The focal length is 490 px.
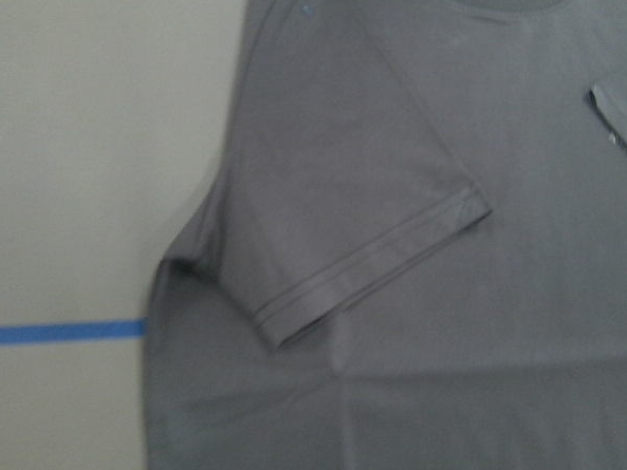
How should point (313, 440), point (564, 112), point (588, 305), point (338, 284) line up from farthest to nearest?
point (564, 112) → point (588, 305) → point (338, 284) → point (313, 440)

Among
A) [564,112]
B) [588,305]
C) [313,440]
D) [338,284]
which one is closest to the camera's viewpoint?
[313,440]

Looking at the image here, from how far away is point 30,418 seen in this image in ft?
0.831

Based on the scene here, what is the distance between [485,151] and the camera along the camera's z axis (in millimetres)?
335

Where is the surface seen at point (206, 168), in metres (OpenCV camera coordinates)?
(-0.065, -0.041, 0.301)

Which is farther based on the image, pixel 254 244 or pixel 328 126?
pixel 328 126

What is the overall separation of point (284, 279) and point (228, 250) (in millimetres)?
37

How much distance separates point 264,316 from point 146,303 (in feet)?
0.217

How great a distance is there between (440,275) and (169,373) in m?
0.169

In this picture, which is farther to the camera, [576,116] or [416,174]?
[576,116]

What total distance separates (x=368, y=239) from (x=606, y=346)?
0.555 feet

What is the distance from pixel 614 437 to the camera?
0.300 meters

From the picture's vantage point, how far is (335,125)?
320 mm

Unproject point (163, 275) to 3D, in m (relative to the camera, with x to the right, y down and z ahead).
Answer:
(-0.085, 0.023, 0.280)

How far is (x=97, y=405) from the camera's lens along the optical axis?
260 mm

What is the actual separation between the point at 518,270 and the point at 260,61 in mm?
216

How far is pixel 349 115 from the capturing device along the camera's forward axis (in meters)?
0.324

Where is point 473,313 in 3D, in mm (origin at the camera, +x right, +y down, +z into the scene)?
(99, 48, 303)

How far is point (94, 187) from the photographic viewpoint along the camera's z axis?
0.941 ft

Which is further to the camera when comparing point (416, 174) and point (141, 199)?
point (416, 174)

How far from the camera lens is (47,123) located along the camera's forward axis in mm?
291

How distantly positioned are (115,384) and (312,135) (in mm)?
186

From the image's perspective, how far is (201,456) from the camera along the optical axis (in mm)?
261
